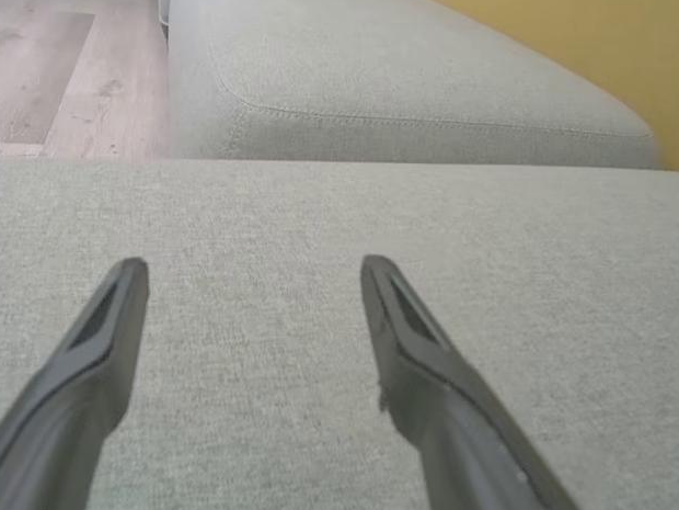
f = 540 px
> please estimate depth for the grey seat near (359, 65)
Roughly 59.7 centimeters from the viewpoint.
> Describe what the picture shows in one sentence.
Two dark gripper fingers are held apart over a light grey fabric surface, with another grey upholstered piece, a patch of wood-look floor and a yellow area behind it.
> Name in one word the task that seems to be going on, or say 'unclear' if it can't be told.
unclear
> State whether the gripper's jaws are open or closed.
open
